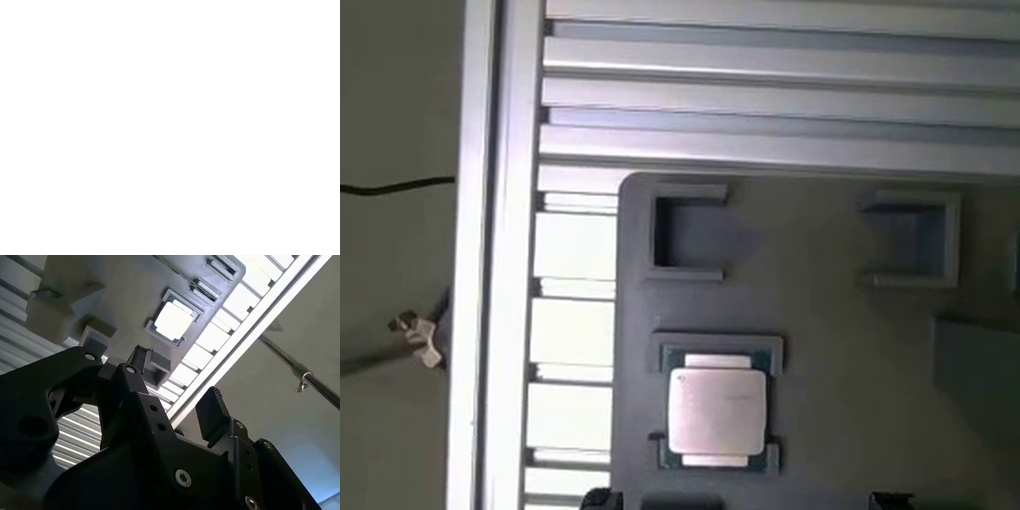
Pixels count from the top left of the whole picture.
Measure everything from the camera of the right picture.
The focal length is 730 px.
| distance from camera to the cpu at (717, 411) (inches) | 12.3 |
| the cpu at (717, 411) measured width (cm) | 4.4 |
